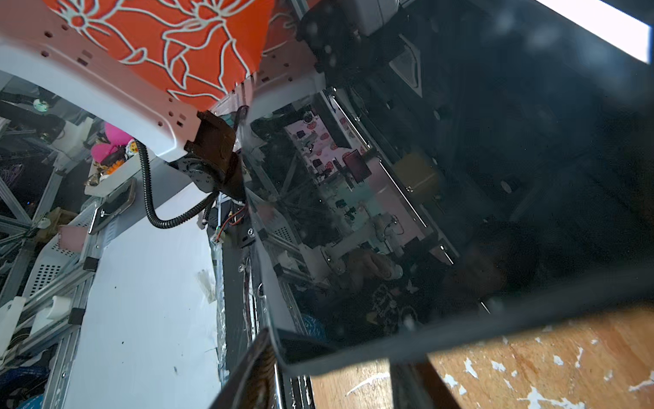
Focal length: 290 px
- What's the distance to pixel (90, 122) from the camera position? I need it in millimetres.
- 1039 mm
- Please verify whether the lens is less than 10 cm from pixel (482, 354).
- no
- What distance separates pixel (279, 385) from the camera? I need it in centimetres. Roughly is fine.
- 35 cm
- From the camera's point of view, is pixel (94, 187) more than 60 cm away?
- yes
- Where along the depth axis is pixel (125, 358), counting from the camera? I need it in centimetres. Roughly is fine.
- 51 cm
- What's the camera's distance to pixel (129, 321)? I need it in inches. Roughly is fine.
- 22 in
